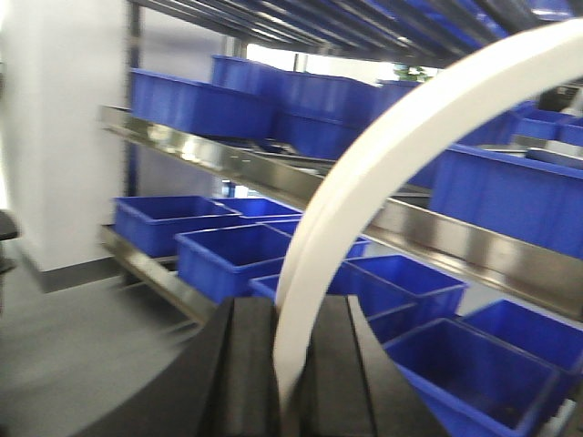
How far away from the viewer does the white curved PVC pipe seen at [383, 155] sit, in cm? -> Along the camera's viewing axis, the white curved PVC pipe seen at [383, 155] is 8 cm out.
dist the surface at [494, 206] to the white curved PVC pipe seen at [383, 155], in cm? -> The white curved PVC pipe seen at [383, 155] lies at a distance from the surface at [494, 206] of about 88 cm.
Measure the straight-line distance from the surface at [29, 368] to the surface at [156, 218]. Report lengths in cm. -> Going straight from the surface at [29, 368] to the surface at [156, 218] covers 81 cm.
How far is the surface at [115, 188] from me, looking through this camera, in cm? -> The depth of the surface at [115, 188] is 231 cm.
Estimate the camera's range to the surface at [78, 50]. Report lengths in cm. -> The range from the camera to the surface at [78, 50] is 203 cm.
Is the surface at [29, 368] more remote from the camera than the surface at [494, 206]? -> yes
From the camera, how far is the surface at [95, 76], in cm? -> The scene depth at the surface at [95, 76] is 210 cm.
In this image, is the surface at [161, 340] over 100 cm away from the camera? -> yes
